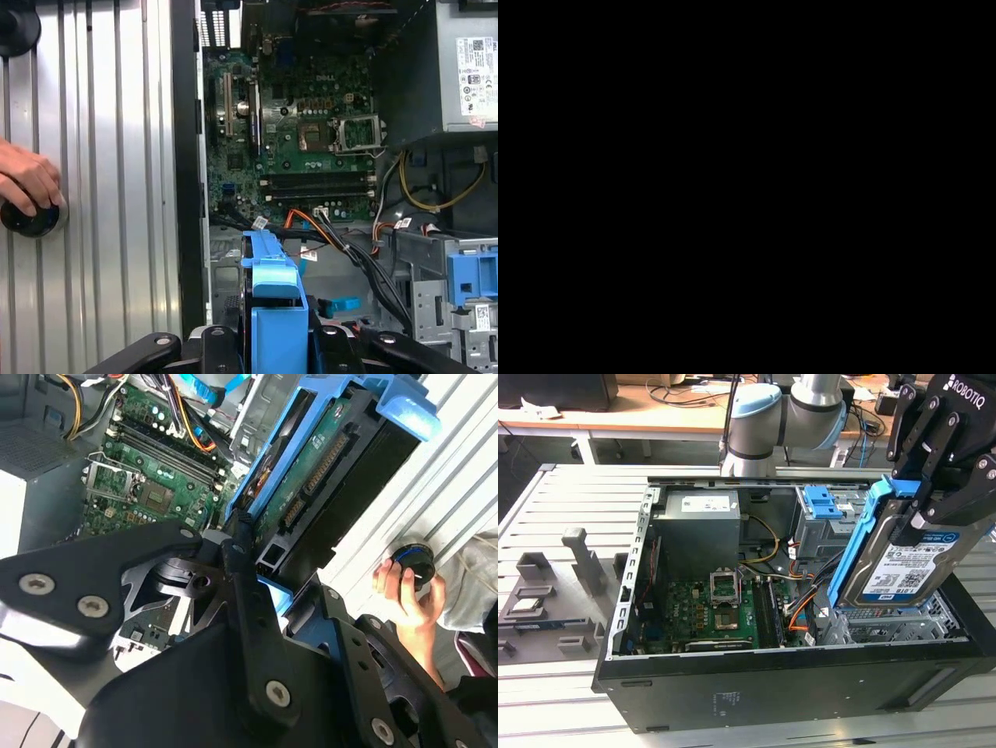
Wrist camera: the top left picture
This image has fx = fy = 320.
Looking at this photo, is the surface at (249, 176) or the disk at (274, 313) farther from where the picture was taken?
The farther one is the surface at (249, 176).
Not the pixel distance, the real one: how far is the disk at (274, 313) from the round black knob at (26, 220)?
Somewhere around 40.1 cm.
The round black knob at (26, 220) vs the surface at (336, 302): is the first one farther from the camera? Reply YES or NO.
YES
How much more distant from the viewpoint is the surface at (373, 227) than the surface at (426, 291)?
13.4 cm.
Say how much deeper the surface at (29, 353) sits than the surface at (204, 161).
14.9 cm.
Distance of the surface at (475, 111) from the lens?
Around 30.9 cm.
